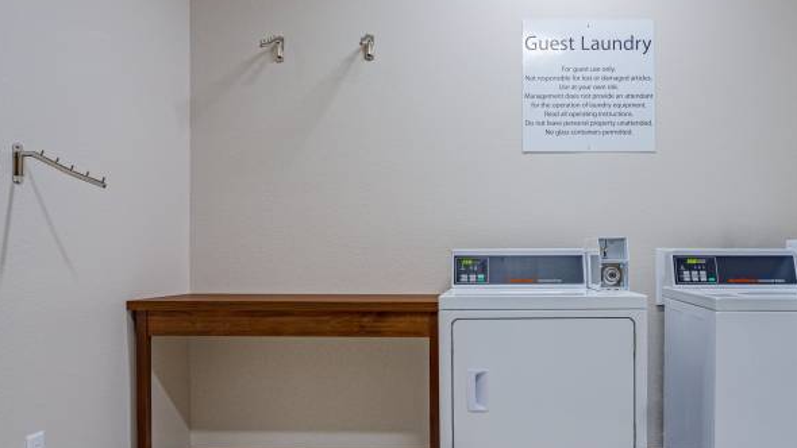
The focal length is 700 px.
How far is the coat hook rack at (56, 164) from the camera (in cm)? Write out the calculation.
Edge pixels: (11, 173), (106, 179)
Real span: about 24.9 cm
Span in pixels = sqrt((106 - 11)^2 + (179 - 173)^2) = 95 px
Depth = focal length * real span / span in pixels = 700 * 24.9 / 95 = 183.5 cm
